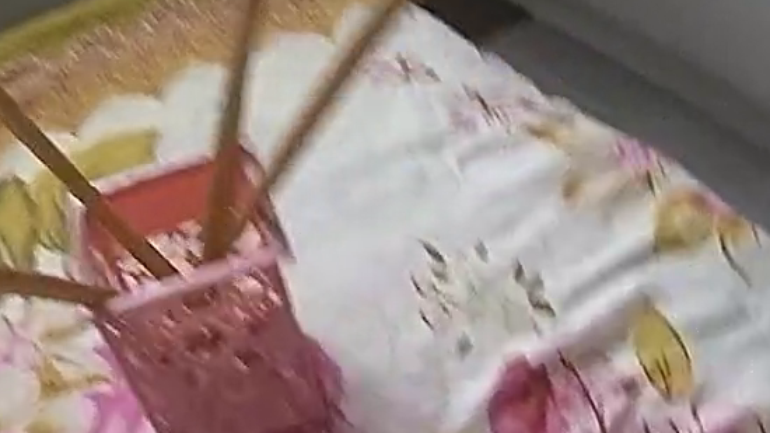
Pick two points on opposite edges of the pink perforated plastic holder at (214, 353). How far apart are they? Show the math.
Actual span ≈ 6.7 cm
Edge pixels: (106, 340), (285, 280)
Span in pixels = √((285 - 106)² + (340 - 280)²) = 189 px
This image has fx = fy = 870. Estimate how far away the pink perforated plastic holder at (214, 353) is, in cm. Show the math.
Distance = focal length × actual span / span in pixels = 870 × 6.7 / 189 = 30.8 cm
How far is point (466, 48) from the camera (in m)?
0.551
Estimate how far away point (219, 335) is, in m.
0.306
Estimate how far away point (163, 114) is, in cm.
52.6
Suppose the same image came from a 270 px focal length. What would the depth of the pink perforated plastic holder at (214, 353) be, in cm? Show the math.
Distance = focal length × actual span / span in pixels = 270 × 6.7 / 189 = 9.6 cm
